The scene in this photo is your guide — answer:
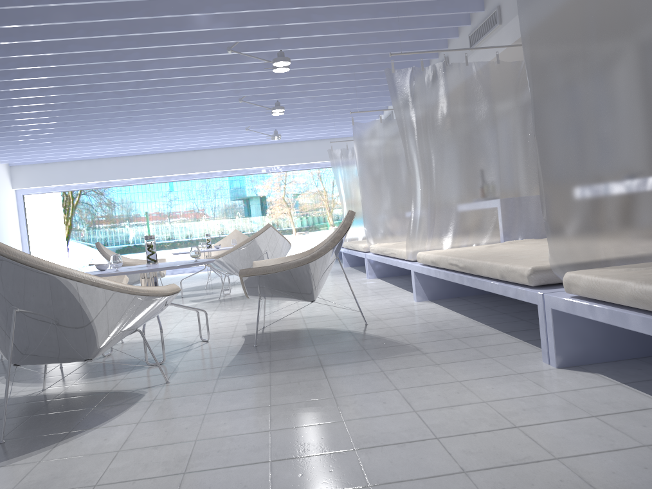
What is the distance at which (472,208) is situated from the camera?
463 centimetres

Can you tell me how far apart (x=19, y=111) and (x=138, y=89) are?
1.74 meters

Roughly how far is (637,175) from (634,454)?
1.32 m

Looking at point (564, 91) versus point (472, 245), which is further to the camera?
point (472, 245)

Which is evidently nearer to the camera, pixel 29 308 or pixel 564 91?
pixel 29 308

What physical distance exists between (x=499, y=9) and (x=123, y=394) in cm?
421

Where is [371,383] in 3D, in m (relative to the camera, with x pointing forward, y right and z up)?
(2.37, 0.19, -0.58)

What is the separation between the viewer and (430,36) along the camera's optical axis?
5.80 meters

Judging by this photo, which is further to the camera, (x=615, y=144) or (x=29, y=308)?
(x=615, y=144)

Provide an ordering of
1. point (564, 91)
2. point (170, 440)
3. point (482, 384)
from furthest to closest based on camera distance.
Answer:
point (564, 91) → point (482, 384) → point (170, 440)

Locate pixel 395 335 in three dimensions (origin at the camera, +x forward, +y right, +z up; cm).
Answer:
(330, 40, -53)

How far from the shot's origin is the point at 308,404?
217cm

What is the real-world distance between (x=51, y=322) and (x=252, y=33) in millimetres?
3803

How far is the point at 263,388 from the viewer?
2.45 m

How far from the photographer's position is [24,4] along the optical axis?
4085mm

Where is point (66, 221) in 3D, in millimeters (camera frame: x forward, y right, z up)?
(12939, -5891, 532)

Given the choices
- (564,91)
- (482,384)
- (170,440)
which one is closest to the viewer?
(170,440)

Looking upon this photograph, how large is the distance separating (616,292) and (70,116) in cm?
768

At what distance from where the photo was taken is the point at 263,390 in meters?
2.42

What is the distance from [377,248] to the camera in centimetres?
612

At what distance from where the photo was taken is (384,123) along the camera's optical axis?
6.75 metres

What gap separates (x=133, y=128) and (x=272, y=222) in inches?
197

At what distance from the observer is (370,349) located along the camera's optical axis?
300 cm
